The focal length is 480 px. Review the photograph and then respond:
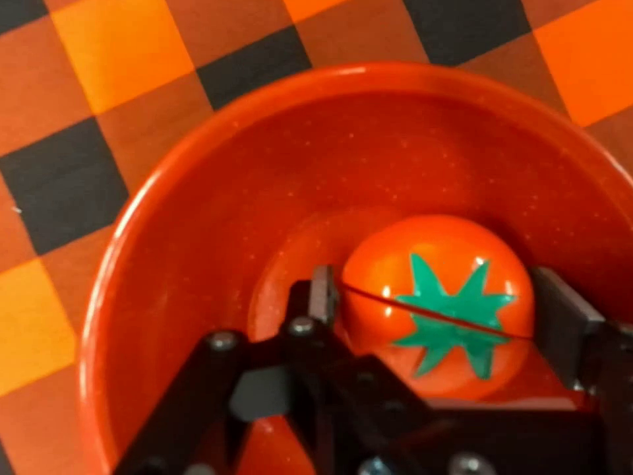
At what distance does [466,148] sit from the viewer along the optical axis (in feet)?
0.445

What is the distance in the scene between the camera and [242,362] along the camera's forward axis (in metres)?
0.111

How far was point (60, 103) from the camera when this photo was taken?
18.9cm

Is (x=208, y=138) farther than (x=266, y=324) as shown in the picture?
No

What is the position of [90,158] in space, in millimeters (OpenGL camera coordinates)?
(-86, 30, -189)

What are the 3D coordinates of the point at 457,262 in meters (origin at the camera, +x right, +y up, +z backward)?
(0.039, -0.007, -0.133)

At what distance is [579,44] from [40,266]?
220 millimetres

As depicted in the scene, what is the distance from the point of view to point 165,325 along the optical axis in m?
0.161

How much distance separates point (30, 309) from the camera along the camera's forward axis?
19.1cm

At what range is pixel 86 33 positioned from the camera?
7.41 inches

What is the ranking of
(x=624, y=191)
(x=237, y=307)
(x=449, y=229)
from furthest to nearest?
(x=237, y=307), (x=449, y=229), (x=624, y=191)

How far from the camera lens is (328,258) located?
179 mm

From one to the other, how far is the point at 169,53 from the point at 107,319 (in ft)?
0.341

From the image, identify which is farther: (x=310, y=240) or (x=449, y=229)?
(x=310, y=240)

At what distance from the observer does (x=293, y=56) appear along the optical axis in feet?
0.603

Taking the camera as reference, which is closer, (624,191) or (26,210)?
(624,191)

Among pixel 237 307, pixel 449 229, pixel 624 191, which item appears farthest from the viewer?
pixel 237 307

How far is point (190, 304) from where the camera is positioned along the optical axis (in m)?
0.167

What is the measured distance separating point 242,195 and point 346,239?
0.136 feet

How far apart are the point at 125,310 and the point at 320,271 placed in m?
0.059

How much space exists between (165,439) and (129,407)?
6.7cm

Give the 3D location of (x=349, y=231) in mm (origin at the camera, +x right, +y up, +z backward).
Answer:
(12, 2, -176)

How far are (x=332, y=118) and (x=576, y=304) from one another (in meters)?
0.086
